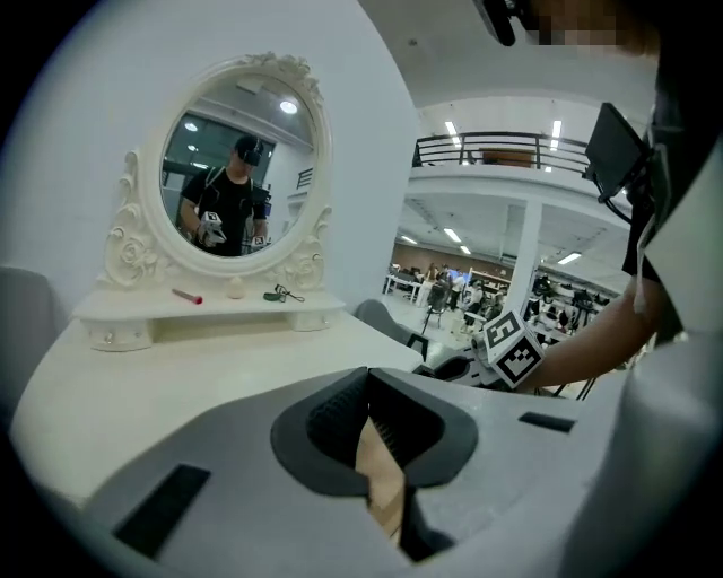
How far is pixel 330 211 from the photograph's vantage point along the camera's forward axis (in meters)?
0.578

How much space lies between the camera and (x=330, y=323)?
1.908 ft

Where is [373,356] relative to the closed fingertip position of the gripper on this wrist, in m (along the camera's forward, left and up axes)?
(0.381, -0.020, -0.156)

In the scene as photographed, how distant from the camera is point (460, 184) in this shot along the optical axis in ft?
7.466

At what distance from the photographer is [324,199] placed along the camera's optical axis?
550 millimetres

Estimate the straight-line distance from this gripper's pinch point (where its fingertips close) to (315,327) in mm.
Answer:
471

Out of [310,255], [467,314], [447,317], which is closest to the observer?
[310,255]

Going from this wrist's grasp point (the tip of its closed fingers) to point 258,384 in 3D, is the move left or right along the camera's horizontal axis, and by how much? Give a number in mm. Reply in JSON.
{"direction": "left", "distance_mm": 215}

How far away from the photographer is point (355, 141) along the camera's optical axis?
56.0cm

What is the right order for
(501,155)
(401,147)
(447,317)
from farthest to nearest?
(447,317) → (501,155) → (401,147)

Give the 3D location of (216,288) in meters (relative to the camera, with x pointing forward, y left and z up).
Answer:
(0.377, 0.398, -0.005)

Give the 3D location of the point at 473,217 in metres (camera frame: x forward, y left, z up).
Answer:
(3.193, -2.385, 1.513)

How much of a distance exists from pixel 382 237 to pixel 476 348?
0.760 metres

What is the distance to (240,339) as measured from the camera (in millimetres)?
381

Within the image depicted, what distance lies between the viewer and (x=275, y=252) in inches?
19.22

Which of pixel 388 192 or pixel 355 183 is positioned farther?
pixel 388 192

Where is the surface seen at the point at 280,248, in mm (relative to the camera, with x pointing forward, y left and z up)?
(498, 261, 119)

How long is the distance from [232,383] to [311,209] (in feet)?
1.751

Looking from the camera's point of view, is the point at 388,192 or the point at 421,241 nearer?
the point at 388,192

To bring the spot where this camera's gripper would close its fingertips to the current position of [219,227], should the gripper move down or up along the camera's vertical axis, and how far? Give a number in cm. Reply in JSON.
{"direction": "up", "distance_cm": 22.0}

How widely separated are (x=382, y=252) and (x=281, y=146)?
0.687 meters

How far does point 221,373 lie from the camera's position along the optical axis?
26.2cm

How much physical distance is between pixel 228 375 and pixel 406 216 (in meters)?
4.407

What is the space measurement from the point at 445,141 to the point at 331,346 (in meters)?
3.916

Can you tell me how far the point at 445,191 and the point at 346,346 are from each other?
2988 millimetres

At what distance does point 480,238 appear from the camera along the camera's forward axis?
4.023 metres
